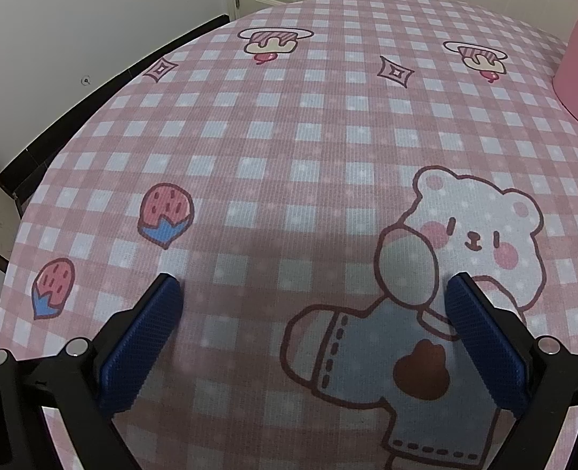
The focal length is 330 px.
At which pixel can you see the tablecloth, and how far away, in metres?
[312, 155], 0.145 metres

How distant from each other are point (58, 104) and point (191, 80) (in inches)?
51.52

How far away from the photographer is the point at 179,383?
101 mm

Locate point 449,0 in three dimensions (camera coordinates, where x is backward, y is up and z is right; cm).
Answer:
(-23.4, 22.4, 15.5)

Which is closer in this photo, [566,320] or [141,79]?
[566,320]

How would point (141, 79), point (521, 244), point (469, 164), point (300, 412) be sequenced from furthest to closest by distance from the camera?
1. point (141, 79)
2. point (469, 164)
3. point (521, 244)
4. point (300, 412)

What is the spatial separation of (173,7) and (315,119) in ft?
4.763

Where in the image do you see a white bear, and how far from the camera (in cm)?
(466,224), 12.4 cm

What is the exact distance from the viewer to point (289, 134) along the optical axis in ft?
0.498

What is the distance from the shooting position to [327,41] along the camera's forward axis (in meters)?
0.193

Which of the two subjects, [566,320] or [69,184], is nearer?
[566,320]

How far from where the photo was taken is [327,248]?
0.123m

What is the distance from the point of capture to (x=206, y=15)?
129.2 centimetres

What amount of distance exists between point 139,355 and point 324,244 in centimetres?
7.6

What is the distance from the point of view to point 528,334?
6.9 centimetres

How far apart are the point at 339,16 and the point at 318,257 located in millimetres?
200

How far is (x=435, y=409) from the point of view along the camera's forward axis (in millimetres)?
92

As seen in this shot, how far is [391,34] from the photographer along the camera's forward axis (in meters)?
0.197

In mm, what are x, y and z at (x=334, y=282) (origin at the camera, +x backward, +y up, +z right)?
(-117, -17, 16)
